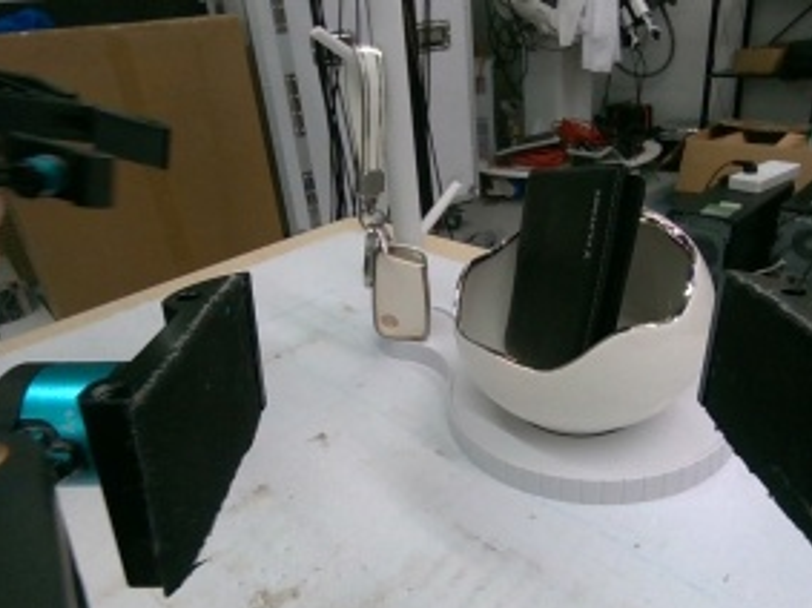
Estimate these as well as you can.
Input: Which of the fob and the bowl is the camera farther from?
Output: The fob.
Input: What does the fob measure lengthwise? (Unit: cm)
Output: Roughly 6.7 centimeters.
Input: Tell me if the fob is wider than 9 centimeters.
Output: Nope.
